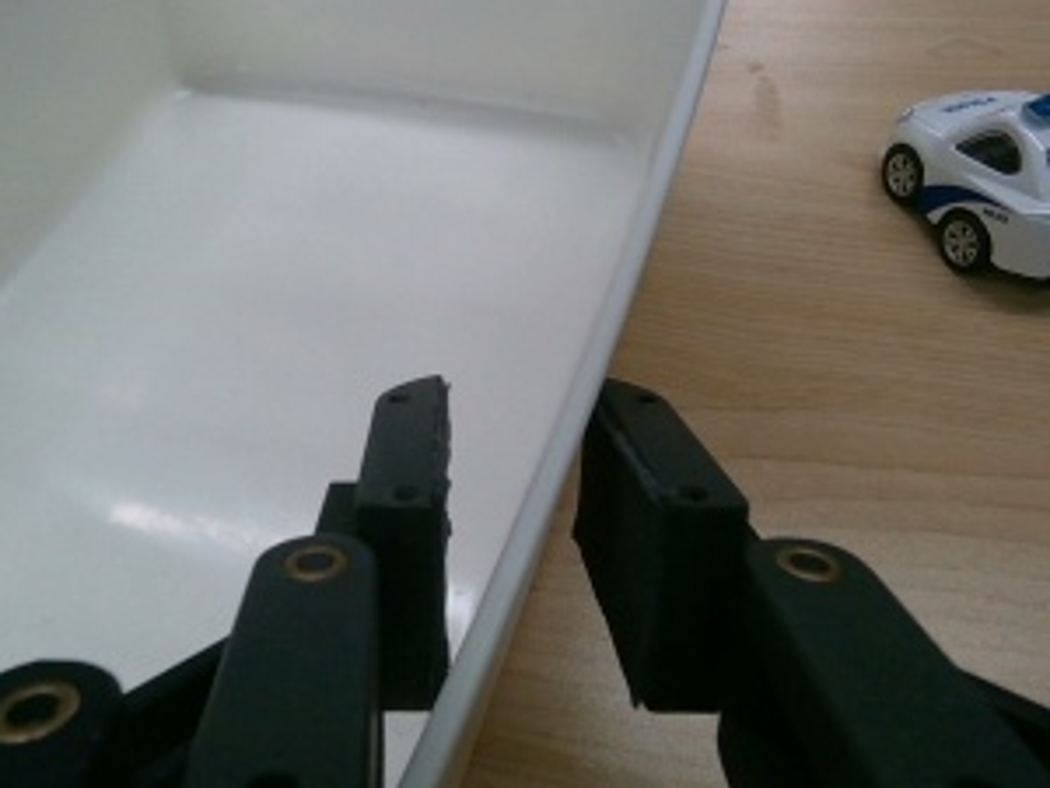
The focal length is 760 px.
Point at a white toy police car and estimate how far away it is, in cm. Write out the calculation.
Position in the image: (1030, 176)
Endpoints: (1021, 94), (1037, 279)
Apparent span = √((1037 − 1021)² + (279 − 94)²) = 186 px
Physical span ≈ 4.4 cm
Depth = focal length × physical span / apparent span = 760 × 4.4 / 186 = 18.0 cm
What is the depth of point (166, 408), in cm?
20.4
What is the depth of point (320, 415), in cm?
19.7
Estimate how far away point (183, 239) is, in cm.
23.6
